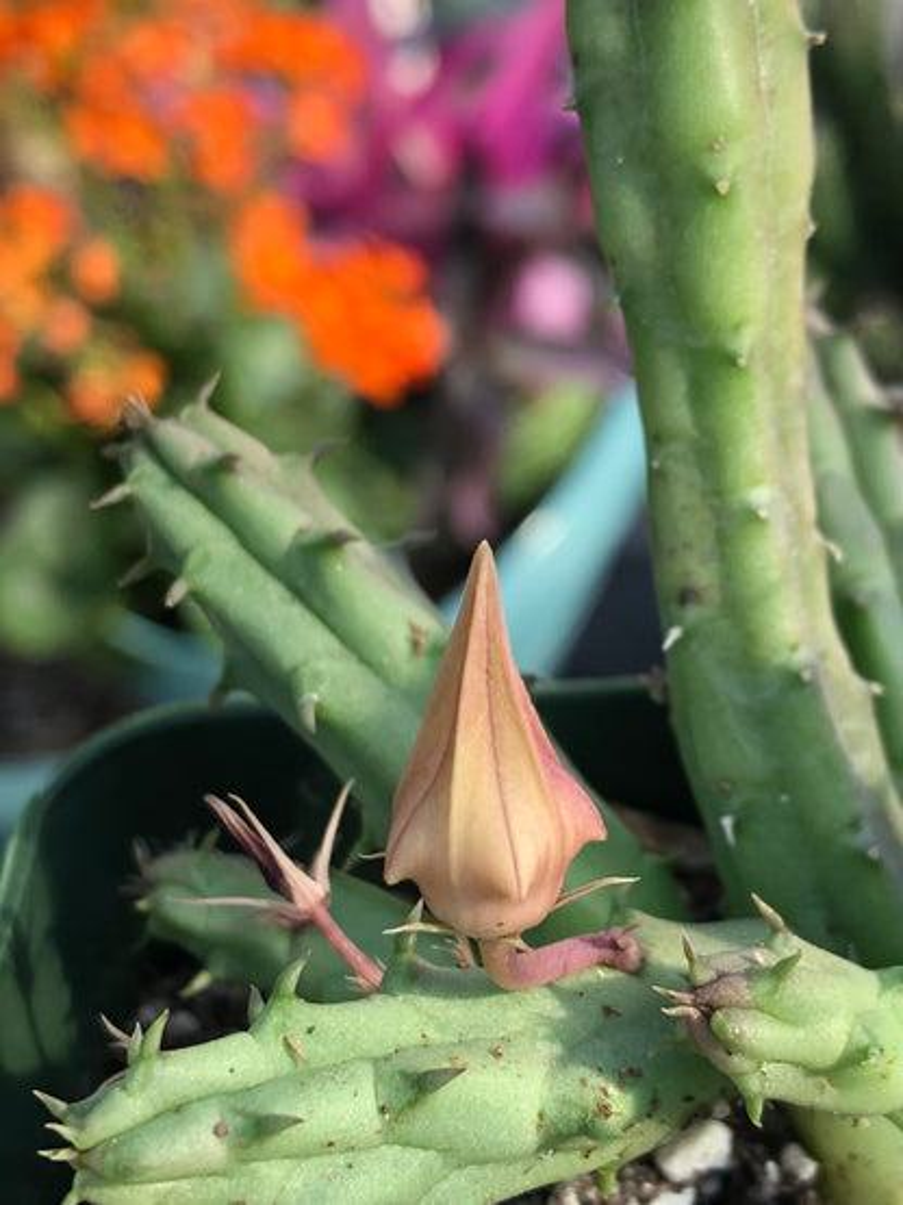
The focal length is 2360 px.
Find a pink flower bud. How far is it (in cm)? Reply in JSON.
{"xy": [485, 787], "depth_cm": 14.7}
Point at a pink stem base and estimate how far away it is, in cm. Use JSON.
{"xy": [558, 958], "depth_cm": 16.5}
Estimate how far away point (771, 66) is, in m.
0.177
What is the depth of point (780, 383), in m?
0.187
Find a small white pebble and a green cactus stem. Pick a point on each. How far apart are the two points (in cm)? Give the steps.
Small white pebble: at (695, 1151), depth ≈ 18.9 cm
Green cactus stem: at (298, 609), depth ≈ 19.0 cm
Offset in the image plane ≈ 5.4 cm
Depth offset = 19.0 − 18.9 = 0.1 cm
Total distance = √(offset in the image plane² + depth offset²) = √(5.4² + 0.1²) = 5.4 cm
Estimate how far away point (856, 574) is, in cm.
20.8
